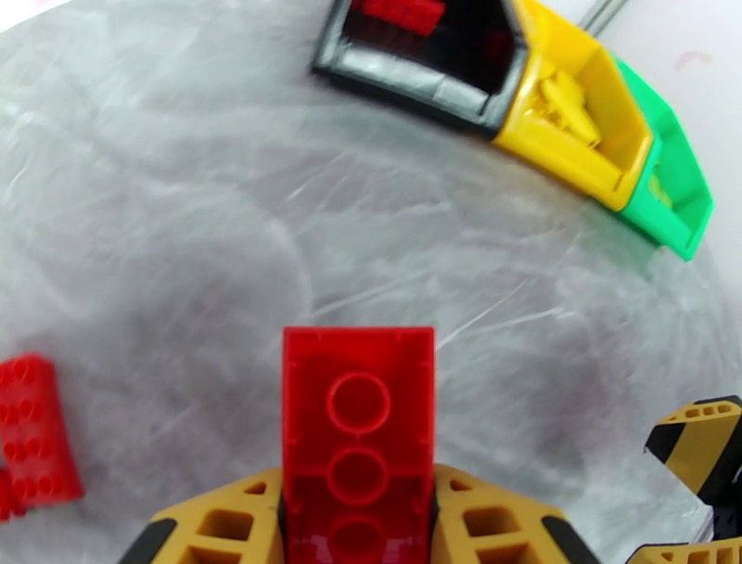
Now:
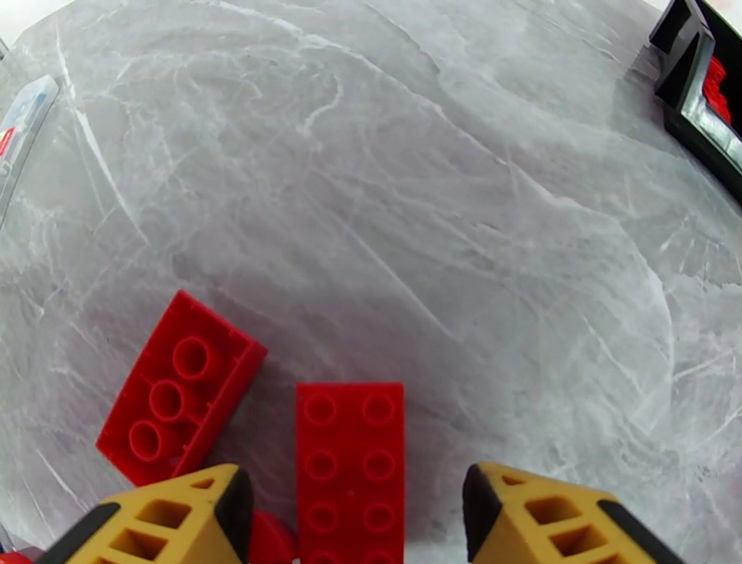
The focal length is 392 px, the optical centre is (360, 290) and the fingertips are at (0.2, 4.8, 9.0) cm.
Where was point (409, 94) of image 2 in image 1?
[71, 143]
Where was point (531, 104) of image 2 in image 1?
[166, 113]
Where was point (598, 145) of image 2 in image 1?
[227, 125]
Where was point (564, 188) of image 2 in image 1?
[178, 176]
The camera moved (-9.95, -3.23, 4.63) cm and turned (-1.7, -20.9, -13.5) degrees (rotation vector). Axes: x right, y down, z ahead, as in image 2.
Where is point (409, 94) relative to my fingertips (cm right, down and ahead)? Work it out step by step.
In image 1: (71, 143)
Lens distortion: too large to triangulate
Estimated depth ≈ 16.3 cm
Right of the camera ≈ 2.3 cm
Down from the camera ≈ -9.1 cm
Offset = (right, down, depth) - fingertips = (2.3, -9.1, 16.3) - (0.2, 4.8, 9.0) = (2.1, -13.9, 7.3) cm
Between the fingers? no
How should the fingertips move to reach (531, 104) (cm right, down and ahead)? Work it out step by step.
In image 1: (166, 113)
Lens distortion: too large to triangulate
Estimated depth ≈ 16.4 cm
Right of the camera ≈ 8.6 cm
Down from the camera ≈ -9.3 cm
Offset = (right, down, depth) - fingertips = (8.6, -9.3, 16.4) - (0.2, 4.8, 9.0) = (8.4, -14.1, 7.4) cm
Between the fingers? no
